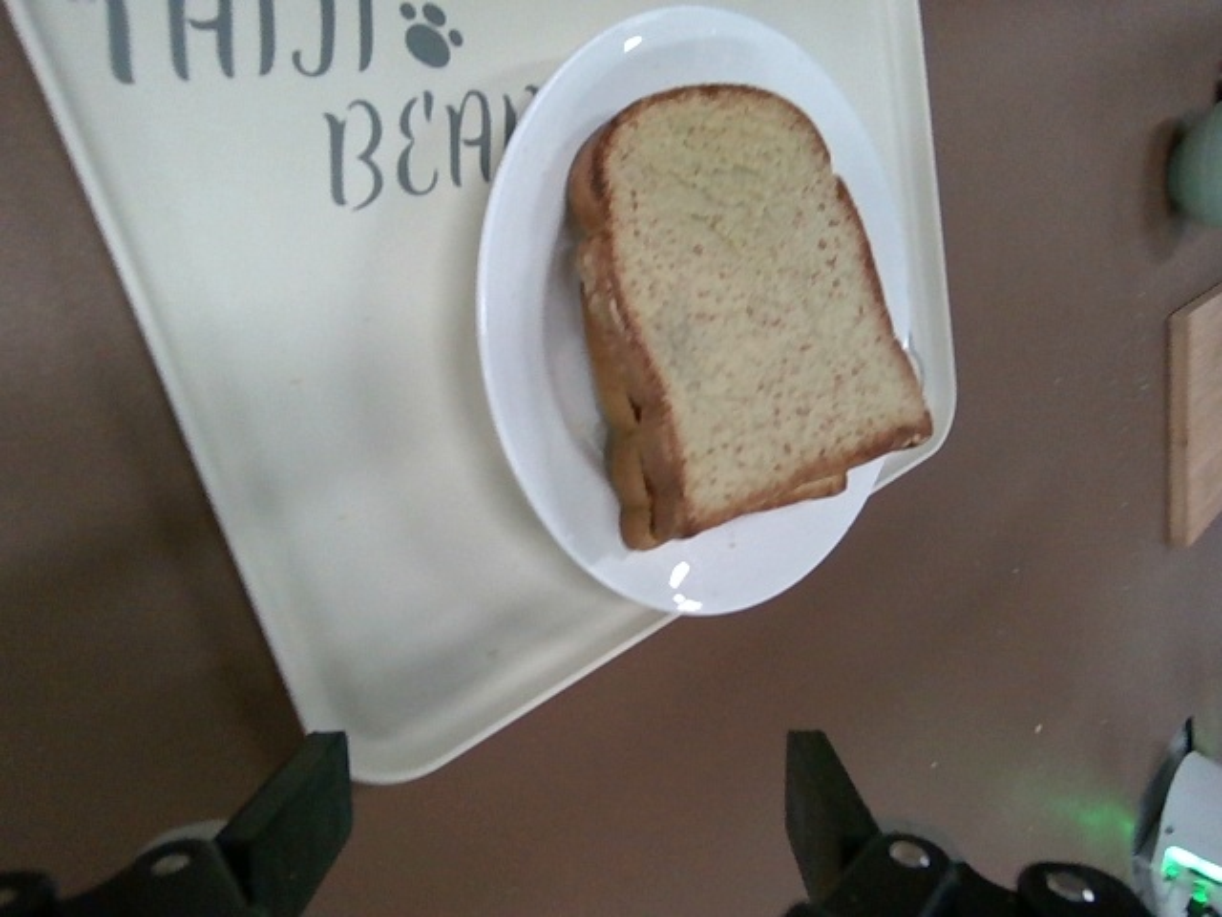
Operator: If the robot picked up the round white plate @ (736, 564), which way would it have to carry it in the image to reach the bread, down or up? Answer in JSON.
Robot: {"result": "up"}
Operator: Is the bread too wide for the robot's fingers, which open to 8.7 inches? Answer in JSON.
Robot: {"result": false}
